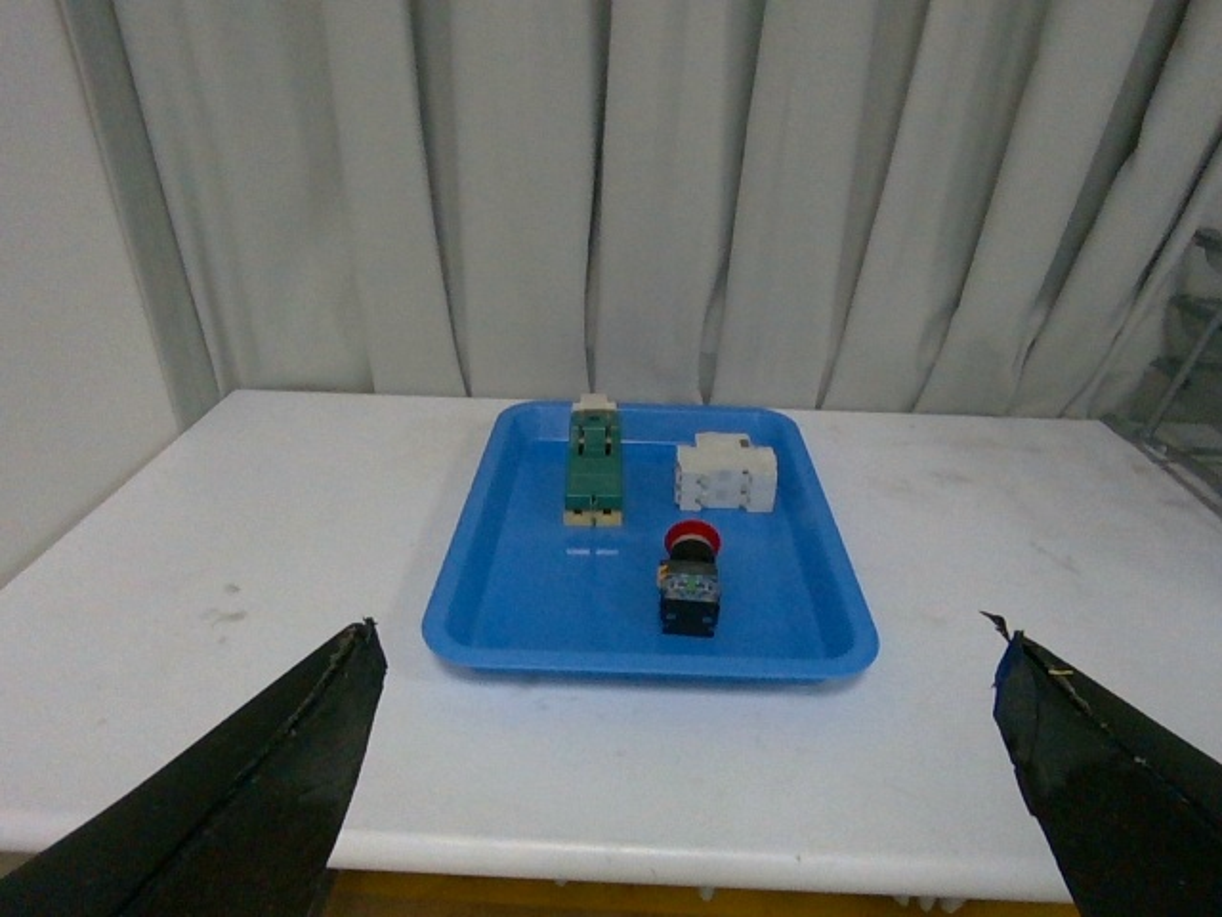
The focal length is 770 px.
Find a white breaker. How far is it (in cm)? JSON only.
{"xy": [722, 472], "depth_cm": 57.6}
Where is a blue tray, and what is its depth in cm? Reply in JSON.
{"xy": [537, 593], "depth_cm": 50.6}
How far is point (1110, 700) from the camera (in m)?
0.085
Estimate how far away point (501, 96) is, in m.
0.582
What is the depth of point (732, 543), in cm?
55.6
